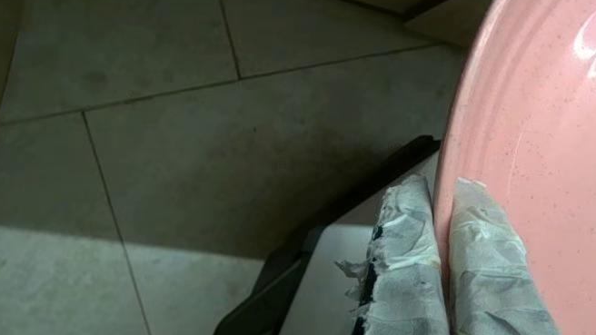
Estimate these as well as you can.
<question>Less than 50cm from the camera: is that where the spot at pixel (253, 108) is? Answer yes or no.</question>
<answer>no</answer>
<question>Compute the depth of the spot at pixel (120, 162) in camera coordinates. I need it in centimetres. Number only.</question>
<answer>74.9</answer>
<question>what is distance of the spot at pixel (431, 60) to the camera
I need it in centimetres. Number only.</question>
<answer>81.6</answer>
